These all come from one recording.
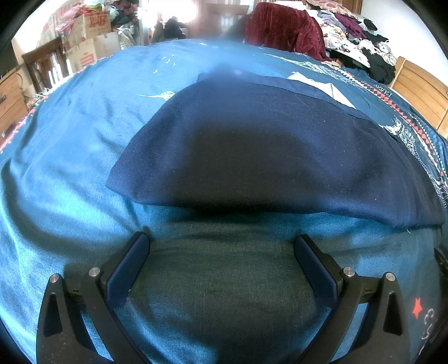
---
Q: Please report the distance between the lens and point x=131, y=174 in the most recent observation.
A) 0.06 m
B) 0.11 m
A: B
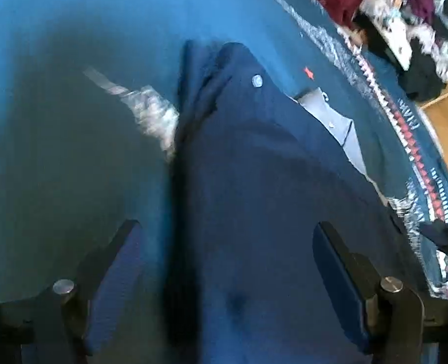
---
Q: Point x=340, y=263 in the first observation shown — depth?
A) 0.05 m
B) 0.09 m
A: B
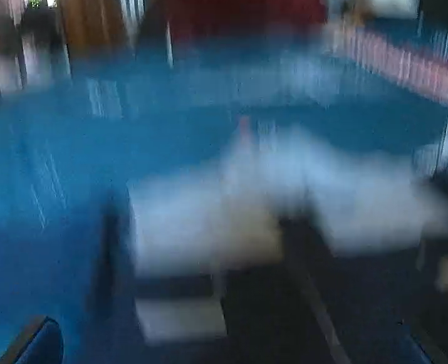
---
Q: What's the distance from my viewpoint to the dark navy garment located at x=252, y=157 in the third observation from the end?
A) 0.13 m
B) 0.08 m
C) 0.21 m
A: A
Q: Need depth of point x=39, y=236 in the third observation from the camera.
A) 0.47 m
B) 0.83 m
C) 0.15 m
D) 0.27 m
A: A
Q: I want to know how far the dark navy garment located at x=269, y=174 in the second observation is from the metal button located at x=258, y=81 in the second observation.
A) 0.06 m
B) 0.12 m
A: B
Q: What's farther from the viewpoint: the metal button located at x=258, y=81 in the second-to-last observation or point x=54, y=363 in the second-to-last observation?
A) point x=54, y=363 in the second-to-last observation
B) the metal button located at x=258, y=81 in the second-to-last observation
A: B
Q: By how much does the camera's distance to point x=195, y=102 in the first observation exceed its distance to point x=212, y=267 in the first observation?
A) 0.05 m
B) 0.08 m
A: B
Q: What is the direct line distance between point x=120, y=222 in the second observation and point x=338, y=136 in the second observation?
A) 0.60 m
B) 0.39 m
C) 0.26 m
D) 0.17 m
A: B
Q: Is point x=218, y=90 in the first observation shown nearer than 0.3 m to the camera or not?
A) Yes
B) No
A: A
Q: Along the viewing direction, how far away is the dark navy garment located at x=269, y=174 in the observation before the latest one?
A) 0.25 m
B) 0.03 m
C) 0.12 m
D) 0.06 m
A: A
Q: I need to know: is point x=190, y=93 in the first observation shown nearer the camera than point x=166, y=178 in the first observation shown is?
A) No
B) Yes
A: A
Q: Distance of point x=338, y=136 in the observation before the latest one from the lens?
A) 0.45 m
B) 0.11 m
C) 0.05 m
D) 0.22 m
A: A
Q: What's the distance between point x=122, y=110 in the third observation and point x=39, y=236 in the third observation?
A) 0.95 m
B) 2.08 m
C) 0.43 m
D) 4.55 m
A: C
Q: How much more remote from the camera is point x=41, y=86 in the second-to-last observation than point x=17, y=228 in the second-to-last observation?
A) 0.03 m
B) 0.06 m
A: A
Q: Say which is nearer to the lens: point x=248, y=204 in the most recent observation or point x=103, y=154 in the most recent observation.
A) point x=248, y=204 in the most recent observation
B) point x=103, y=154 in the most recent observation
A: A
